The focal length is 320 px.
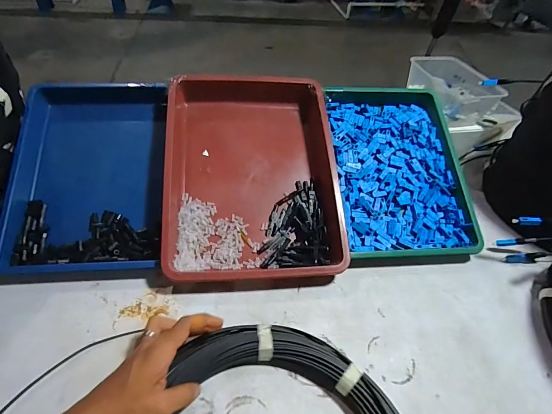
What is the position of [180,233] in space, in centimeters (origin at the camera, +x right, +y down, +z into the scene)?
(-14.6, 3.9, 47.8)

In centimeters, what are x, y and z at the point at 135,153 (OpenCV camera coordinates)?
(-23.7, -9.0, 52.6)

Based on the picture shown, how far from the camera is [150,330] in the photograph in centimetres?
35.9

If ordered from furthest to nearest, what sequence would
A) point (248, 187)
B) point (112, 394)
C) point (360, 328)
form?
1. point (248, 187)
2. point (360, 328)
3. point (112, 394)

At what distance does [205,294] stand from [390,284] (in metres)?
0.274

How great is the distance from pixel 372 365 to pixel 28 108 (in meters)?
0.636

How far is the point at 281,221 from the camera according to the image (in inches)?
20.54

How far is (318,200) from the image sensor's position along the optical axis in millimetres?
534

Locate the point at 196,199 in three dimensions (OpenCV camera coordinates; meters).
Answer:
(-0.129, -0.012, 0.509)

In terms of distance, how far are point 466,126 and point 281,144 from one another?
38.2 centimetres

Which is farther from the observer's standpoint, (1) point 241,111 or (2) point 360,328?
(1) point 241,111

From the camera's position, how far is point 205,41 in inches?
89.17

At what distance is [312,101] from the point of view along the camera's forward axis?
22.71 inches

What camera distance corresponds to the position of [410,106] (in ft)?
2.097

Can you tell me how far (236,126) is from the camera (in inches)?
22.87

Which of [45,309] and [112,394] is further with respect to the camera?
[45,309]

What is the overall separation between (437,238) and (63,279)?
573 millimetres

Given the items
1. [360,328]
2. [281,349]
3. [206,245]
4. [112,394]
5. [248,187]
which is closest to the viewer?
[112,394]

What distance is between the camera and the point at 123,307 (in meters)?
0.421

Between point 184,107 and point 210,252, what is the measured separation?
269 mm

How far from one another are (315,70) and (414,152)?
2.344 m

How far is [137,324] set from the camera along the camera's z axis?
16.05 inches
